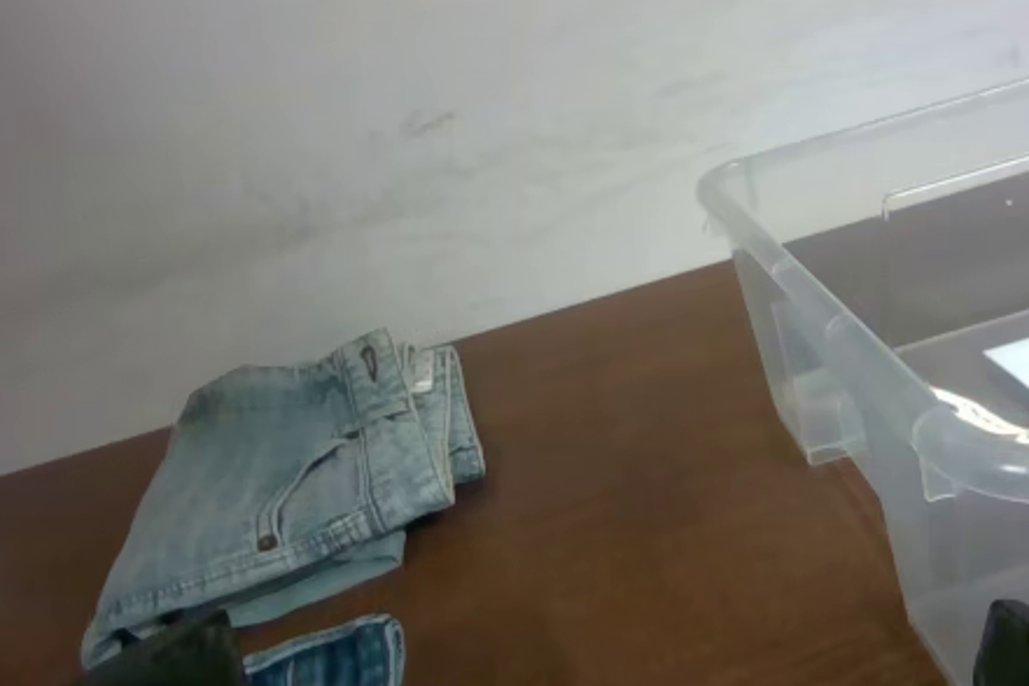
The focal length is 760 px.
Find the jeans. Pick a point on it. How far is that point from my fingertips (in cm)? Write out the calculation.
Where the fingertips would meet: pixel (608, 645), depth ~ 9.5 cm
Jeans: pixel (325, 449), depth ~ 47.2 cm
Forward = object depth - fingertip depth = 47.2 - 9.5 = 37.7 cm
Right of the fingertips ~ -18.0 cm
Down from the fingertips ~ 1.1 cm
Straight-line distance = sqrt(forward**2 + right**2 + down**2) = sqrt(37.7**2 + (-18.0)**2 + 1.1**2) = 41.8 cm
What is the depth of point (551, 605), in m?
0.347
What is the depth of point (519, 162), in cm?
58.0
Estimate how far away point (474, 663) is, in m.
0.328
